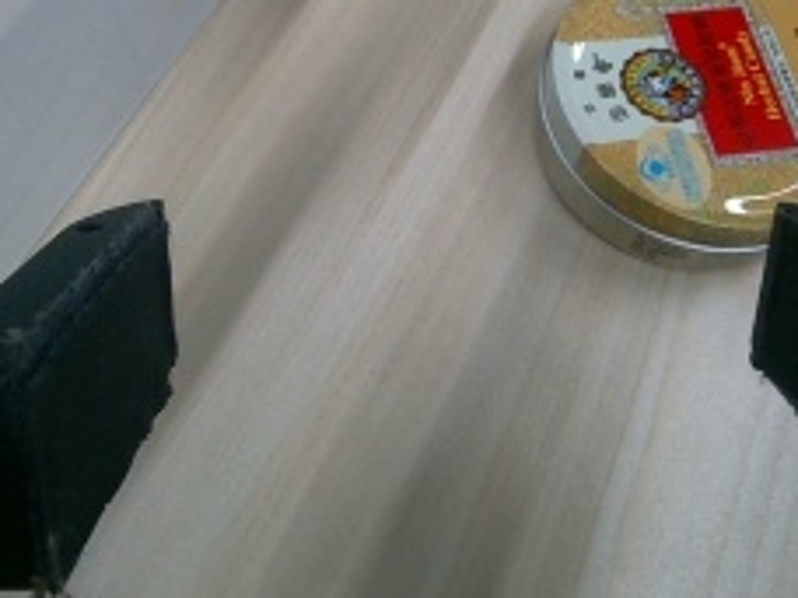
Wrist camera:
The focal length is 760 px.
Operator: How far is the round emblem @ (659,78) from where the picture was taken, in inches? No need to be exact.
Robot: 6 inches
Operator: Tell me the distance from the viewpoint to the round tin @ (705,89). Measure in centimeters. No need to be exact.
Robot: 16 centimeters
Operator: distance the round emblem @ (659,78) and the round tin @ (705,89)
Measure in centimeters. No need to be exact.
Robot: 1 centimeter
